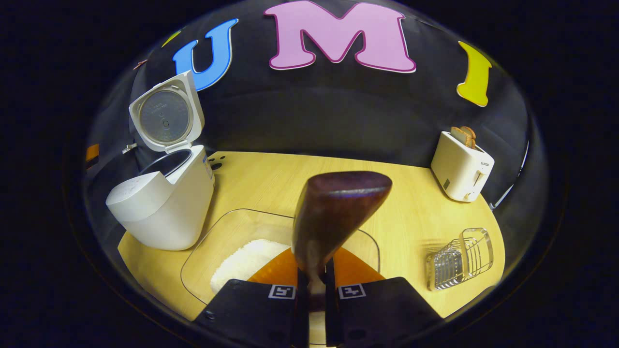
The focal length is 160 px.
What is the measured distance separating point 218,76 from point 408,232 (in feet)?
2.15

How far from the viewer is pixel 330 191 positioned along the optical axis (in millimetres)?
59

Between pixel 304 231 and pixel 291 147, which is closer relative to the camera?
pixel 304 231

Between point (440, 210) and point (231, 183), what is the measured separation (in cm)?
59.3

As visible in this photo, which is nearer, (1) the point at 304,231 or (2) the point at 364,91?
(1) the point at 304,231

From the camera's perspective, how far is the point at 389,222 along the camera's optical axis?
0.917ft

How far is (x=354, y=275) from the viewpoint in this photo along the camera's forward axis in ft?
0.27

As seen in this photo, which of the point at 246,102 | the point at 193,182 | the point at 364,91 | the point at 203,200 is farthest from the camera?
the point at 246,102

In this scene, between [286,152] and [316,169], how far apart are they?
5.98 inches

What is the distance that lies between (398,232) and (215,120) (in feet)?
2.16

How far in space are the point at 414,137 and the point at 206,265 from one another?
0.64 metres

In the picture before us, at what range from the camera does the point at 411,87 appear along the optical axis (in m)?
0.27

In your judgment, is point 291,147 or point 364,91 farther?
point 291,147

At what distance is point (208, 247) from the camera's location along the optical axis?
0.22m

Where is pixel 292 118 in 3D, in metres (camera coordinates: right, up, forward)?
(-0.052, 0.203, 0.429)

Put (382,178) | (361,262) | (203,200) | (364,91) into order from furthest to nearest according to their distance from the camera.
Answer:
(364,91)
(203,200)
(361,262)
(382,178)

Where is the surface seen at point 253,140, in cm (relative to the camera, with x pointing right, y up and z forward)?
(-20.9, 16.1, 53.0)

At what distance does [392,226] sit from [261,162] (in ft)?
1.53

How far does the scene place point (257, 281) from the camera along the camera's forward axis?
0.241 feet

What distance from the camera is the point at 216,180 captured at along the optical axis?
0.46 meters

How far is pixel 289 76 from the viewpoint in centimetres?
31.3

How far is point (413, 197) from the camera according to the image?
332 millimetres

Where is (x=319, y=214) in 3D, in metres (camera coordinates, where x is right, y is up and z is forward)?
(0.004, -0.017, 0.062)
